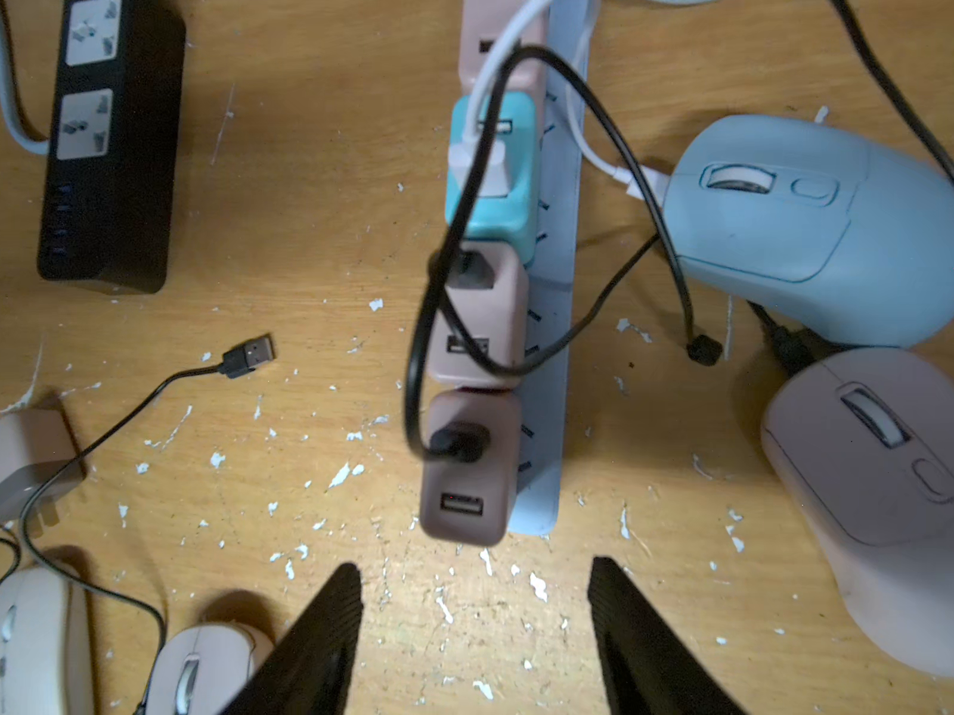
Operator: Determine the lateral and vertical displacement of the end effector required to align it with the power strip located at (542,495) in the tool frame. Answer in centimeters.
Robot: right by 2.8 cm and down by 2.5 cm
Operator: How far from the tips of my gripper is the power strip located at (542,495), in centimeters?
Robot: roughly 6.4 cm
